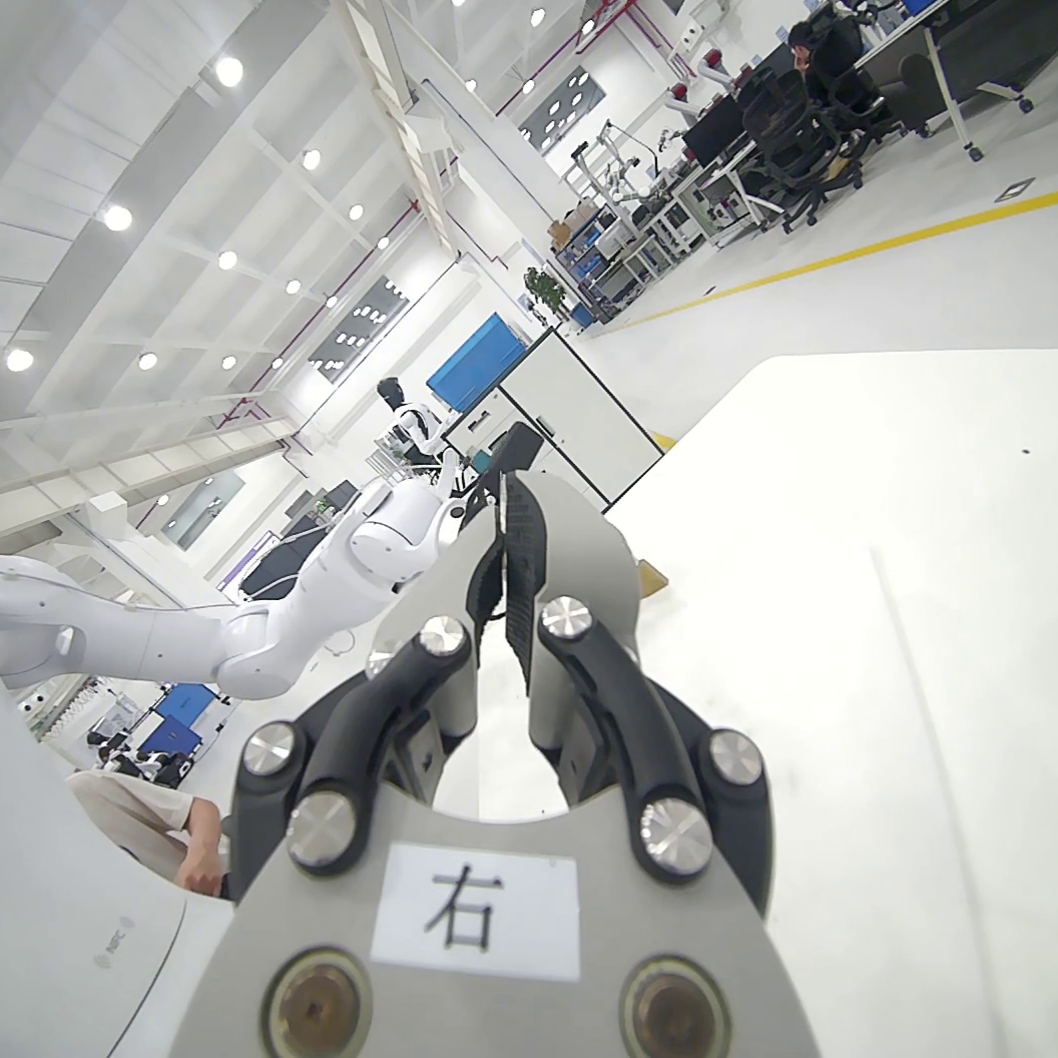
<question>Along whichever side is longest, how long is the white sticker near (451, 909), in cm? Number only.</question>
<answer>2.2</answer>
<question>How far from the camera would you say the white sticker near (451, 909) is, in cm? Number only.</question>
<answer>5.1</answer>
